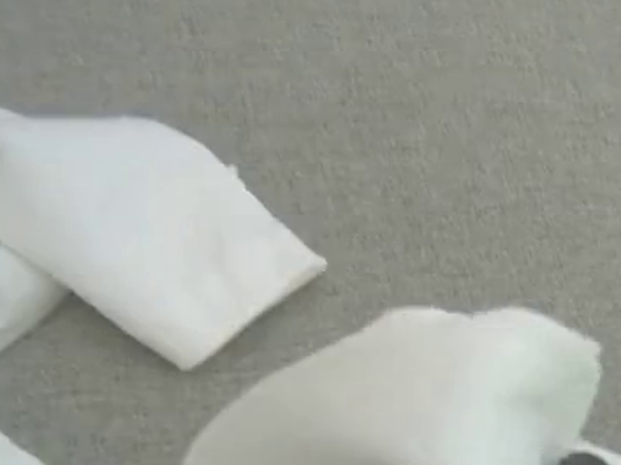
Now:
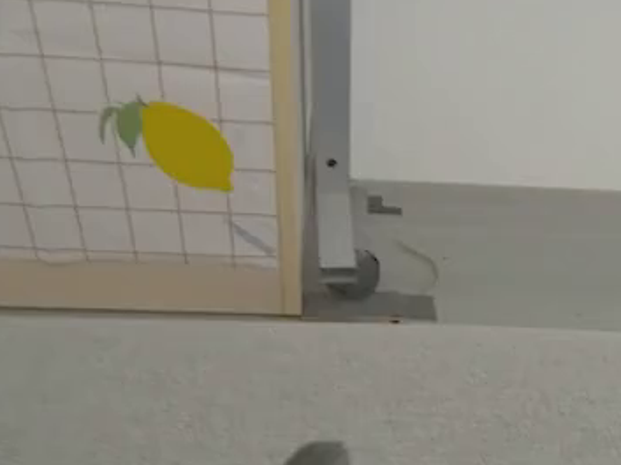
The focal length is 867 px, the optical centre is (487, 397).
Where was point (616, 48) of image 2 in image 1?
out of view
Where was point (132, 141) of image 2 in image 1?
out of view
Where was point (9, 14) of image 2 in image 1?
out of view
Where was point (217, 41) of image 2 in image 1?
out of view
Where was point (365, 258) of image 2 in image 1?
out of view
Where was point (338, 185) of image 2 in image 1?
out of view
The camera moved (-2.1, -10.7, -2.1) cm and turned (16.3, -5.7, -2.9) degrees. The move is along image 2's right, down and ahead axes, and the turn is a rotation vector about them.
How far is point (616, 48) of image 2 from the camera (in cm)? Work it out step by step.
Same point in image 1: out of view, so can't triangulate
Depth ≈ 100.1 cm
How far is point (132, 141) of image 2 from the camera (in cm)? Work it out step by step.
Same point in image 1: out of view, so can't triangulate
Depth ≈ 82.4 cm
